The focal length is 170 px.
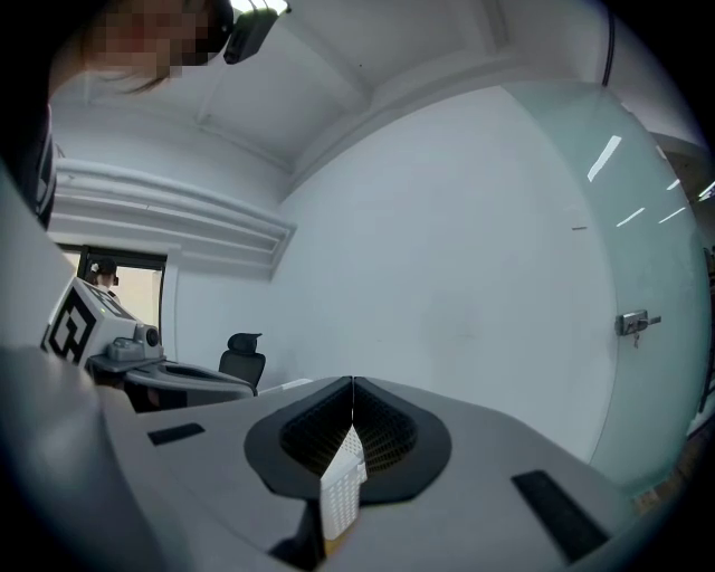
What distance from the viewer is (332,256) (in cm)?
117.4

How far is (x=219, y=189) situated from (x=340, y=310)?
1678mm

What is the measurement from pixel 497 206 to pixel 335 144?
1723 mm

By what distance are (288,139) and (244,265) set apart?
64.44 inches

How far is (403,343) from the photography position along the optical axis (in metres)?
0.83

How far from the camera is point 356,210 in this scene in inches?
42.30

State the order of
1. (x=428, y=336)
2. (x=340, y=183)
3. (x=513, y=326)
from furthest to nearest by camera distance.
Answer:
1. (x=340, y=183)
2. (x=428, y=336)
3. (x=513, y=326)

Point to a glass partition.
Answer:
(649,278)

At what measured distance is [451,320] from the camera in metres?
0.71

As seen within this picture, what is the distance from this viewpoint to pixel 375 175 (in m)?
1.01

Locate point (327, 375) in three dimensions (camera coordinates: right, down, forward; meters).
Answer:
(-0.208, 0.595, 1.113)

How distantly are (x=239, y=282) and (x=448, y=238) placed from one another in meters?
1.75

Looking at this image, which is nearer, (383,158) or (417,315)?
(417,315)

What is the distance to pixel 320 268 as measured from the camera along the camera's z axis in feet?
4.06

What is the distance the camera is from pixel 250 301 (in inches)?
59.76

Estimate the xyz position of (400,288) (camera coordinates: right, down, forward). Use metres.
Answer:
(0.225, -0.014, 0.869)

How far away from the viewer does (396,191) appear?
913 mm

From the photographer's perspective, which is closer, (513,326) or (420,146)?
(513,326)
